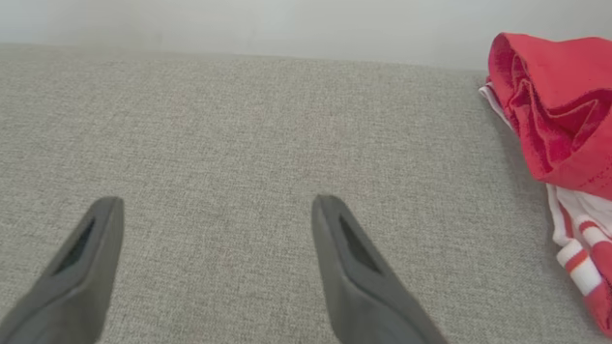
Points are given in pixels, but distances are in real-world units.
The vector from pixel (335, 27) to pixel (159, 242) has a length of 32.7 cm.
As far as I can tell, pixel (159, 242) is 20.0 cm from the camera.
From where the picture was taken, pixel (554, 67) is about 25.8 cm away.
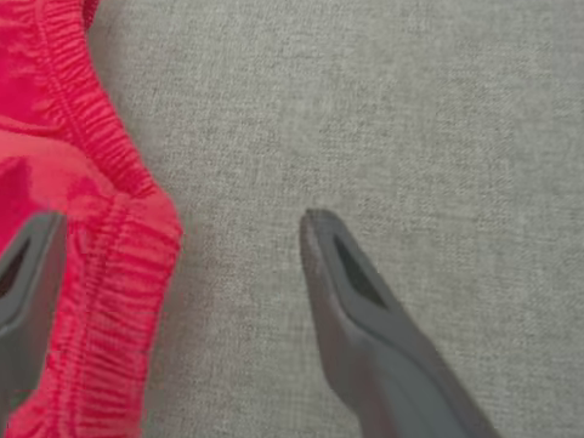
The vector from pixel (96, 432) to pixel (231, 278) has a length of 5.4 cm.
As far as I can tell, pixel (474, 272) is 16.1 cm from the camera.
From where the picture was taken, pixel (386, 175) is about 17.5 cm away.
